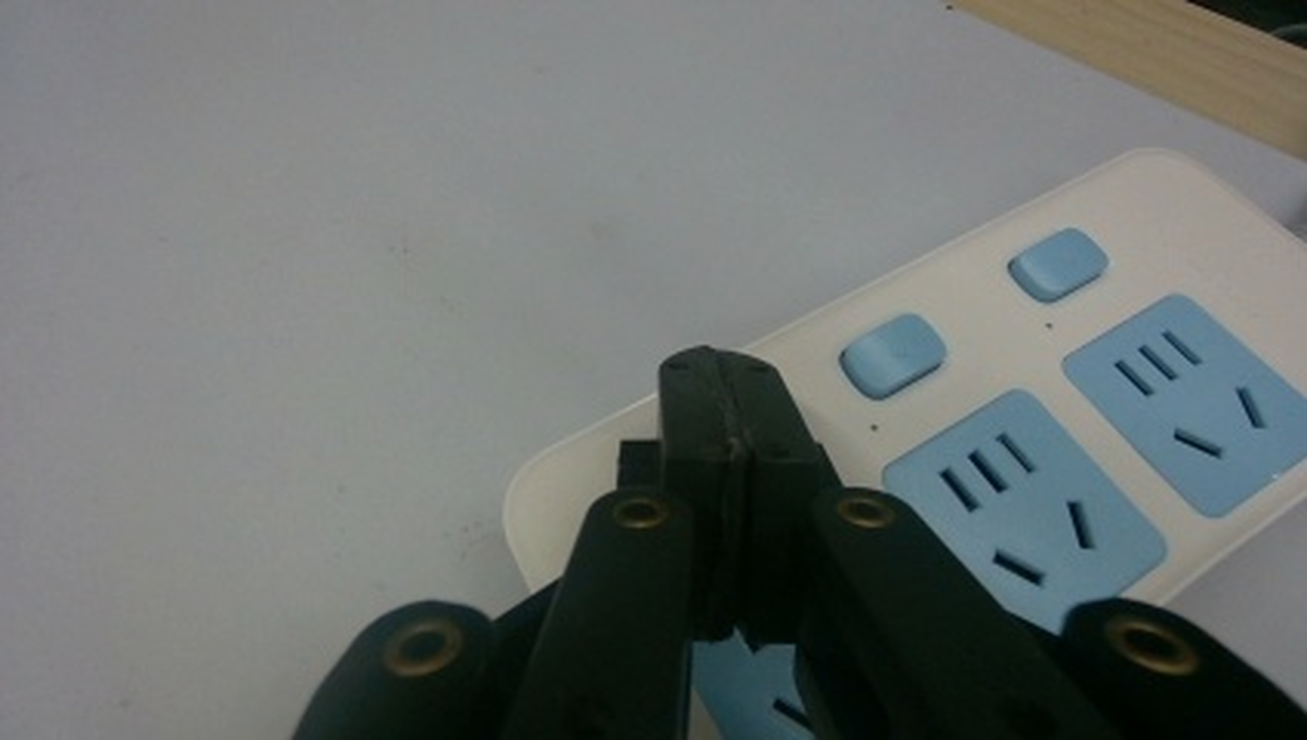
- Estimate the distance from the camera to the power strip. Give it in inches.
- It's 4.6 inches away.
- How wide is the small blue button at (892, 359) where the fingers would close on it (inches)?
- Roughly 0.4 inches.
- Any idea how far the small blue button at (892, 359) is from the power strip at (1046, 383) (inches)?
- 1.1 inches or so.
